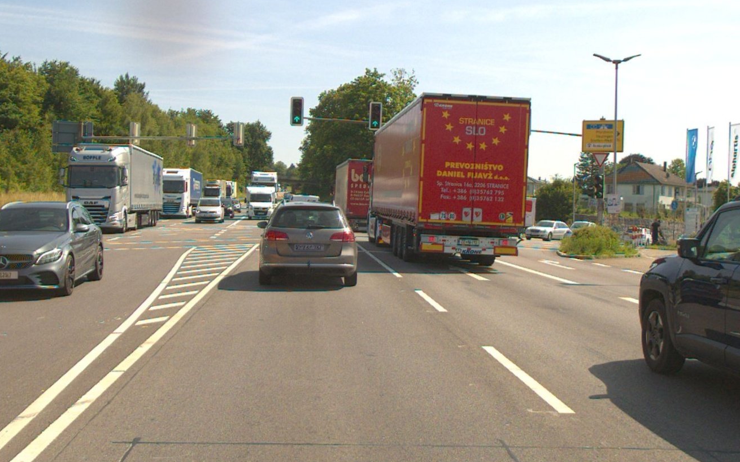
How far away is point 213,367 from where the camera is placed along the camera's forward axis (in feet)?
27.3

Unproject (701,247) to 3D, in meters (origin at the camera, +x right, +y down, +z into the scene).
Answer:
(2.69, 0.13, 7.55)

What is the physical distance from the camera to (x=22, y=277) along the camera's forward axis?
47.6 feet

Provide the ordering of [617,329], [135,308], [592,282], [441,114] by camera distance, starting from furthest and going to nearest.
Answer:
[441,114] → [592,282] → [135,308] → [617,329]

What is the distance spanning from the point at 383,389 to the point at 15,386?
3049mm

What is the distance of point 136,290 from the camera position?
15.5 metres

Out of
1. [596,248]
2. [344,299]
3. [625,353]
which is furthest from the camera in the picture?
[596,248]

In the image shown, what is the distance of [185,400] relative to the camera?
707 cm

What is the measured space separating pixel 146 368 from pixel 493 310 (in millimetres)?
6193

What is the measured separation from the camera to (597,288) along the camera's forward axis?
58.6ft

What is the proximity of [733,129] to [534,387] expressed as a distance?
58459mm

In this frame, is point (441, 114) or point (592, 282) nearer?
point (592, 282)

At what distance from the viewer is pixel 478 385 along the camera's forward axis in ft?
25.7

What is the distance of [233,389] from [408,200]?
16535 mm

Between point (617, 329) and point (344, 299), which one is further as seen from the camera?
point (344, 299)

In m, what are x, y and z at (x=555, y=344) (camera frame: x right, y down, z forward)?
(2.04, 1.18, 10.18)

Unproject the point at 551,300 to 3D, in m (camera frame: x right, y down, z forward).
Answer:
(2.91, 1.07, 14.87)

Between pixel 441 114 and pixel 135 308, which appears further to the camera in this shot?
pixel 441 114

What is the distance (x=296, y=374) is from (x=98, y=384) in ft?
5.58

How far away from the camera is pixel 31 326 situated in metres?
11.3

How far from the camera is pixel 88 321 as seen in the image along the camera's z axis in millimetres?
11591

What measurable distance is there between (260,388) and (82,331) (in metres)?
4.06

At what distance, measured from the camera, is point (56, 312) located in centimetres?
1268
